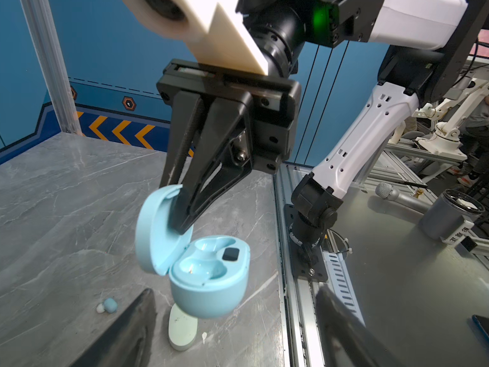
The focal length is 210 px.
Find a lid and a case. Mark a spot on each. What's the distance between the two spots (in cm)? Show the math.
Lid: at (160, 244), depth ≈ 11.1 cm
Case: at (204, 265), depth ≈ 11.3 cm
Difference in the image plane ≈ 2.5 cm
Depth difference = 11.3 − 11.1 = 0.2 cm
Straight-line distance = √(difference in the image plane² + depth difference²) = √(2.5² + 0.2²) = 2.5 cm
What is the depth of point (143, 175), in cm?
58.6
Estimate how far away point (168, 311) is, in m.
0.337
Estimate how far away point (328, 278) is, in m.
0.423
